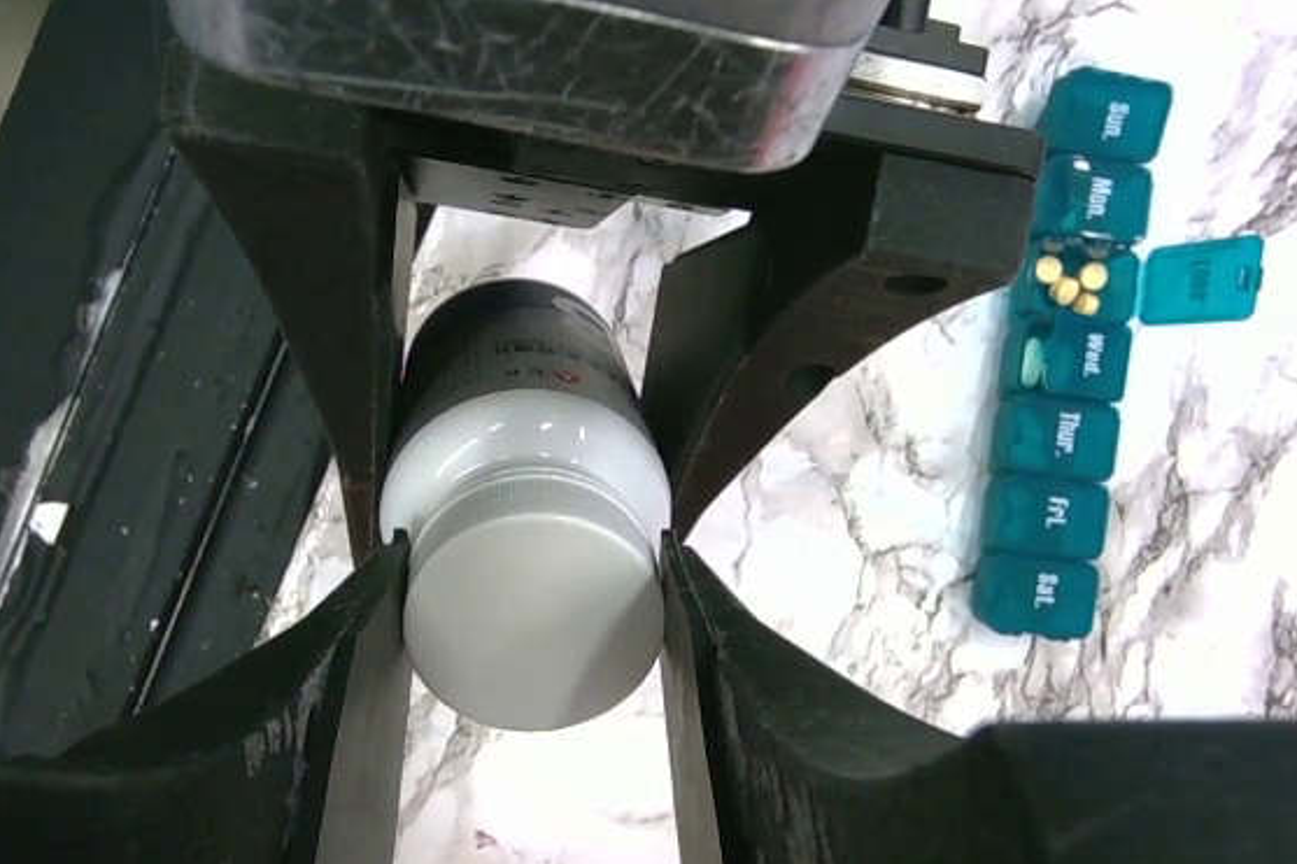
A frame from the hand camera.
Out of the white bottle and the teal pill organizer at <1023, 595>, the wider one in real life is the white bottle.
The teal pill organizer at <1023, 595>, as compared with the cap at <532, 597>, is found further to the right in the image.
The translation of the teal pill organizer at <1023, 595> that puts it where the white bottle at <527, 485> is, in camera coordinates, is 17 centimeters to the left, 5 centimeters up and 19 centimeters back.
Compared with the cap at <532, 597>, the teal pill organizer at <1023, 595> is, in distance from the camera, farther.
